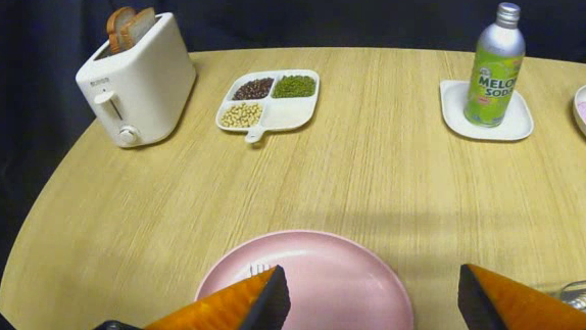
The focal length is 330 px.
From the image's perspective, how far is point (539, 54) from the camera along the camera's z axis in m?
0.535

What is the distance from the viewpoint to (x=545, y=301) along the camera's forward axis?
85 millimetres

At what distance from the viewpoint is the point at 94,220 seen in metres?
0.397

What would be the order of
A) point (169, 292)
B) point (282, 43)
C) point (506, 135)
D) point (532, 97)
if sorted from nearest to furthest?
1. point (169, 292)
2. point (506, 135)
3. point (532, 97)
4. point (282, 43)

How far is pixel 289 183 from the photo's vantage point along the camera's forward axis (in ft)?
1.289

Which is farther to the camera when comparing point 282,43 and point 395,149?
point 282,43

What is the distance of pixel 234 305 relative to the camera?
0.115 metres

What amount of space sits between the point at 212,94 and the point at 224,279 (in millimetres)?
368

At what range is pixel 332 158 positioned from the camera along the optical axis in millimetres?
409

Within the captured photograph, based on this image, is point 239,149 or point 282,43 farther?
point 282,43

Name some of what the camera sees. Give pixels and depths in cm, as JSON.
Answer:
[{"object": "white toaster", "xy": [136, 80], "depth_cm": 40.1}, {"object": "green soda bottle", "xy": [495, 64], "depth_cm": 30.8}, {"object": "pink plate", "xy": [335, 315], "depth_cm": 26.9}]

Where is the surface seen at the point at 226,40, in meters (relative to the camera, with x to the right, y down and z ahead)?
(-0.183, -0.349, 0.782)

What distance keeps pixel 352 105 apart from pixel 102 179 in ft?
1.322

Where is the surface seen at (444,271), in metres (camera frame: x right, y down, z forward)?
(0.136, 0.119, 0.279)

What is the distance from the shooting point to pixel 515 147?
35.7 cm

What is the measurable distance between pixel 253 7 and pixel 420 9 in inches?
14.65

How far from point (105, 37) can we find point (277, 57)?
0.586 m

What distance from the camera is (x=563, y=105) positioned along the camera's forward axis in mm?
385
